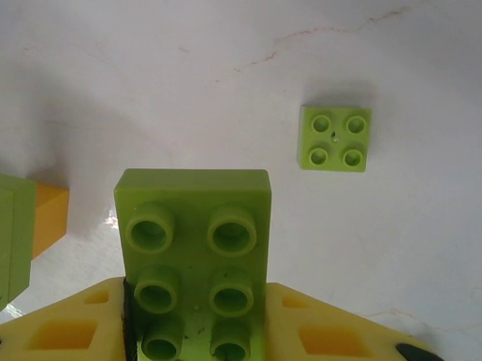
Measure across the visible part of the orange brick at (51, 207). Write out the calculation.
True span ≈ 3.7 cm
Endpoints: (49, 247), (53, 186)
Span in pixels = sqrt((53 - 49)^2 + (247 - 186)^2) = 61 px
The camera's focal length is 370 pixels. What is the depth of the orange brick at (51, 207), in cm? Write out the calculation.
Distance from the camera = focal length * true span / span in pixels = 370 * 3.7 / 61 = 22.4 cm
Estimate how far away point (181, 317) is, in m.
0.087
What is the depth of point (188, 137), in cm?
21.3
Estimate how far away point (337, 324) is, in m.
0.070
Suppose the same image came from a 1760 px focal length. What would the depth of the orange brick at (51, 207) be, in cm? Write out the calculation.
Distance from the camera = focal length * true span / span in pixels = 1760 * 3.7 / 61 = 106.8 cm
